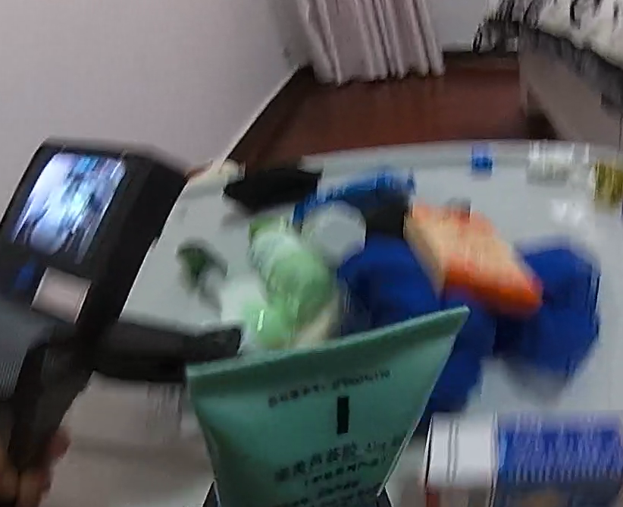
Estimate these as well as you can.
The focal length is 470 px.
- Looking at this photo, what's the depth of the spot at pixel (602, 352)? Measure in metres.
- 0.26 m
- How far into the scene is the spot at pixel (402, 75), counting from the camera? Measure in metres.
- 1.79 m
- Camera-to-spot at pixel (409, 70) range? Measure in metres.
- 1.79 m
